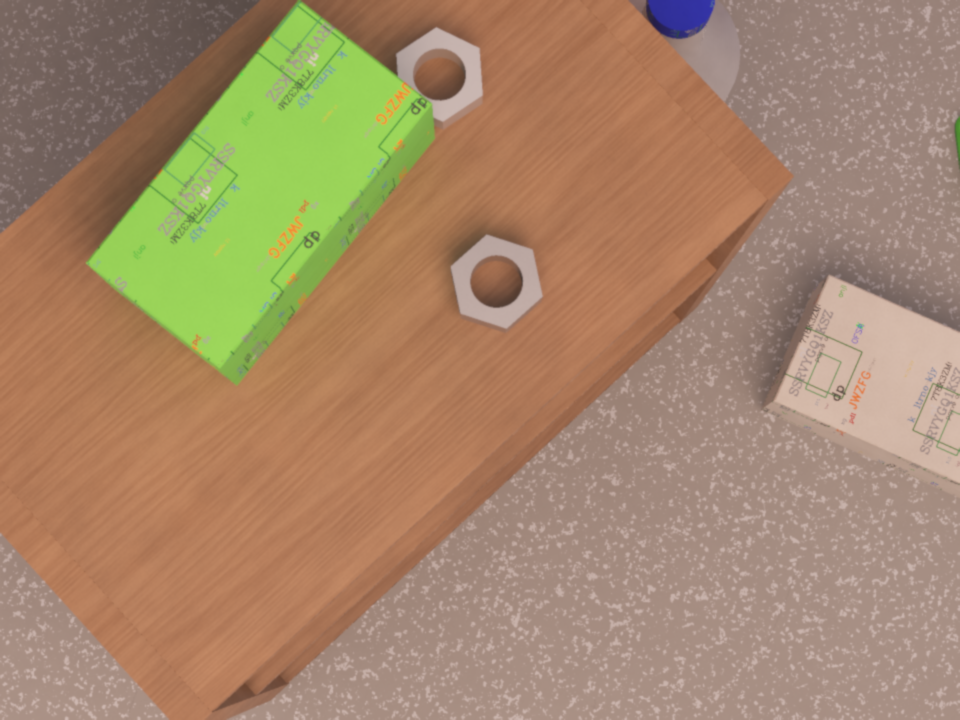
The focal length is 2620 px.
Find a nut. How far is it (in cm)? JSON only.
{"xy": [501, 254], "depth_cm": 100.5}
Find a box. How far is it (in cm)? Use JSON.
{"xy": [266, 192], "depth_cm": 95.1}
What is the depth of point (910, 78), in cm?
147.2
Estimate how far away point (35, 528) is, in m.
1.010
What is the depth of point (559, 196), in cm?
102.4
